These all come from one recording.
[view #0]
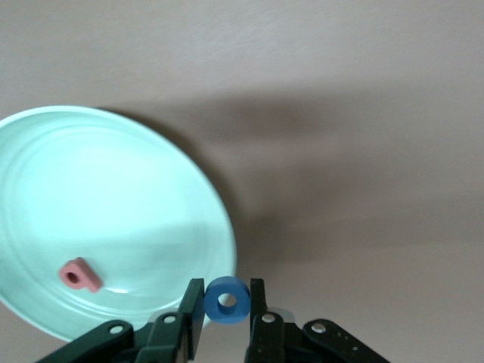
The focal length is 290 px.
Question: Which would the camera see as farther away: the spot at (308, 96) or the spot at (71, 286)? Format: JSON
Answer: {"result": "spot at (71, 286)"}

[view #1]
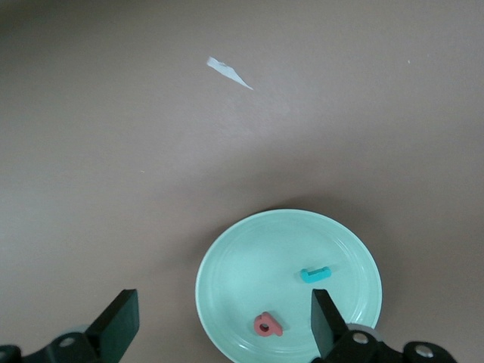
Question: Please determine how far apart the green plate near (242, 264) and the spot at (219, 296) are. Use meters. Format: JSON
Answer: {"result_m": 0.045}

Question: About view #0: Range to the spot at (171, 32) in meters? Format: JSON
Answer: {"result_m": 0.179}

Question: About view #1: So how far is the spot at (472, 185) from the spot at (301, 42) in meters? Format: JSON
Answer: {"result_m": 0.234}

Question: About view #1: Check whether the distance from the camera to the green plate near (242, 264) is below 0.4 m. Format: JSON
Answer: {"result": true}

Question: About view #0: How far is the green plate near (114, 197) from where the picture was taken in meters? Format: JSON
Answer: {"result_m": 0.216}

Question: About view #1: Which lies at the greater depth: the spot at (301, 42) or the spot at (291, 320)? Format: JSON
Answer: {"result": "spot at (291, 320)"}

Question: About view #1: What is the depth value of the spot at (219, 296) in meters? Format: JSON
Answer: {"result_m": 0.331}

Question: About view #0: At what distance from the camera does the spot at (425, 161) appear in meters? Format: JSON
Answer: {"result_m": 0.199}

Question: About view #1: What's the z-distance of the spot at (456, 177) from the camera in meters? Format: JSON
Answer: {"result_m": 0.307}

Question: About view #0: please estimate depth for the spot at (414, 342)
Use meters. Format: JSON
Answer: {"result_m": 0.255}

